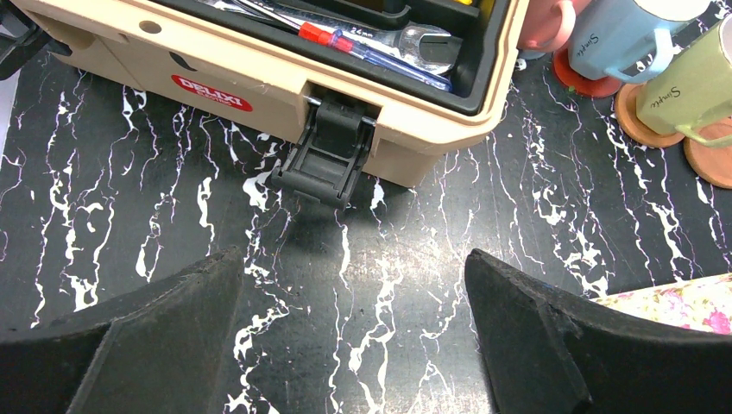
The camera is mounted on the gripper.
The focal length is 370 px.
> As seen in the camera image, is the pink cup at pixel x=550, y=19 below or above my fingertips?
above
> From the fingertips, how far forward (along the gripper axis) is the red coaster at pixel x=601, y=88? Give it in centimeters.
31.2cm
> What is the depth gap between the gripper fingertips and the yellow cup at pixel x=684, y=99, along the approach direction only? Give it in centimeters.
23.9cm
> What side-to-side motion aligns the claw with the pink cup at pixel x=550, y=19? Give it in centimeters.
19.5cm to the right
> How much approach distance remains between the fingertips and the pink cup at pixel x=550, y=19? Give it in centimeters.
30.4cm
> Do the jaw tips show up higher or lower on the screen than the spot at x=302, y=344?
higher
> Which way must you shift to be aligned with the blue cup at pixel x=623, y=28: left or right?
right
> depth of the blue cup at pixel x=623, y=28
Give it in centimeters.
35.9cm
